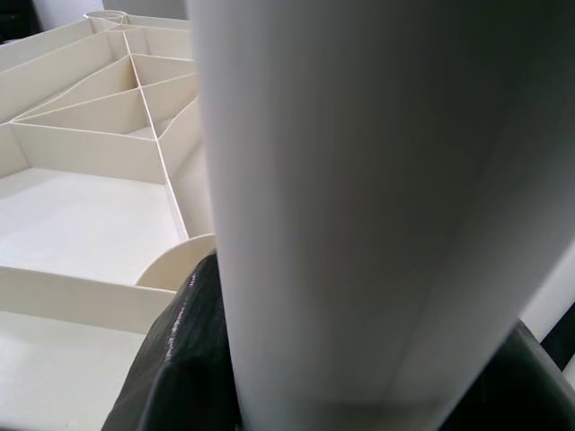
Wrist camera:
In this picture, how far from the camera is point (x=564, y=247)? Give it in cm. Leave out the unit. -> 6.1
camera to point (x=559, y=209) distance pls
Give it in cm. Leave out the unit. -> 5.3
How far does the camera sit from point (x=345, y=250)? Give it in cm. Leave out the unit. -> 5.0
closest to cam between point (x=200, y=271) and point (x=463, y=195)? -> point (x=463, y=195)
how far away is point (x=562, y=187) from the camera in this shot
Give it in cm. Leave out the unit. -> 5.0
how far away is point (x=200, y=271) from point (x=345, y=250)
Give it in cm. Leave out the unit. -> 3.2
